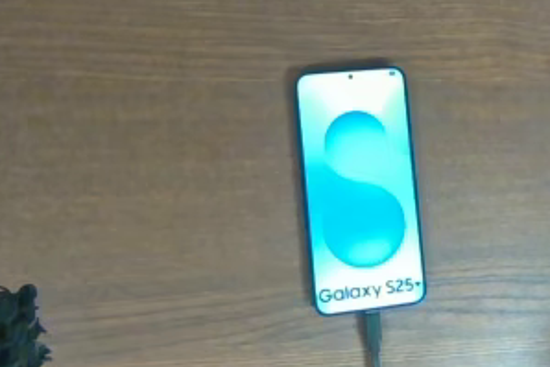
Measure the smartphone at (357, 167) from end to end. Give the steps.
Real size ≈ 15.7 cm
Opposite edges: (348, 70), (371, 309)
Size in the image = √((371 − 348)² + (309 − 70)²) = 240 px
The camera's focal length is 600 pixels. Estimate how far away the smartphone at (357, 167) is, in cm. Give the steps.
Distance = focal length × real size / size in the image = 600 × 15.7 / 240 = 39.2 cm
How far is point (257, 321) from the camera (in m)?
0.385
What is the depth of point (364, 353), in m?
0.396
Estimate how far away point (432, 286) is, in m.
0.407
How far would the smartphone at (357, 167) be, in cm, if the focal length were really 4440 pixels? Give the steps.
Distance = focal length × real size / size in the image = 4440 × 15.7 / 240 = 290.4 cm
